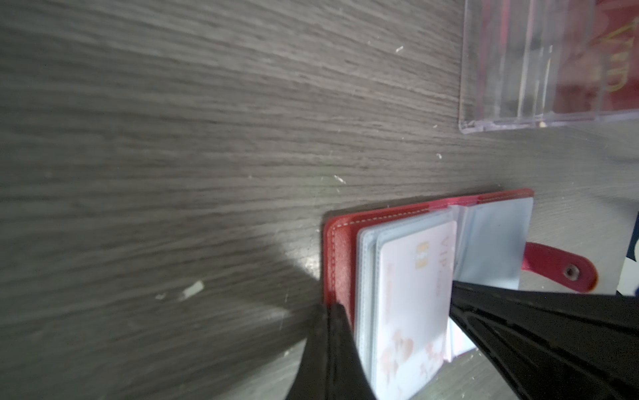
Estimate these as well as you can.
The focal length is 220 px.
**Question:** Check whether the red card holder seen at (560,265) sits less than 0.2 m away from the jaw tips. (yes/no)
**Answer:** Yes.

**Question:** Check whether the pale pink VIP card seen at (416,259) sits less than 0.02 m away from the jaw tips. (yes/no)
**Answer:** No.

